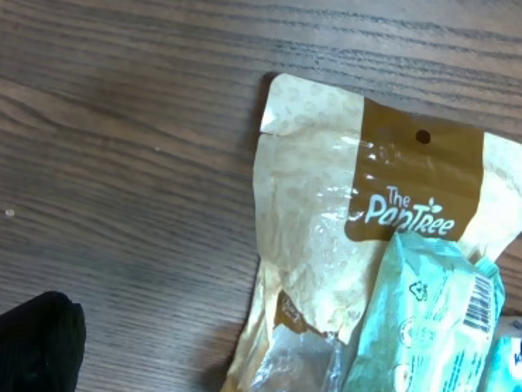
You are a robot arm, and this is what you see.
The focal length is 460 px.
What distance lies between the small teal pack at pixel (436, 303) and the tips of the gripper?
0.125 metres.

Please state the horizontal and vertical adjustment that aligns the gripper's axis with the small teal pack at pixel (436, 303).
0.061 metres to the right, 0.073 metres down.

